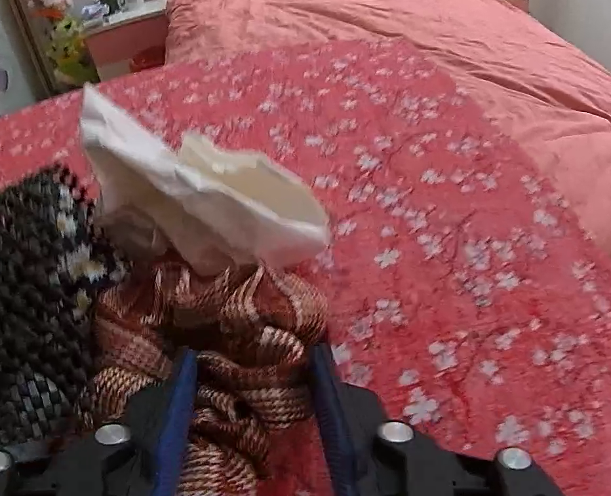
The point at [381, 335] appears at a camera distance of 0.144 metres.
Of the pair the point at [47, 198] and the point at [339, 365], the one farther out is the point at [339, 365].
The depth of the point at [271, 284] is 0.123 metres.
Between the point at [419, 87] and the point at [247, 350], the one more in the foreground is the point at [247, 350].
The photo places the point at [307, 312] at a depth of 0.118 metres.
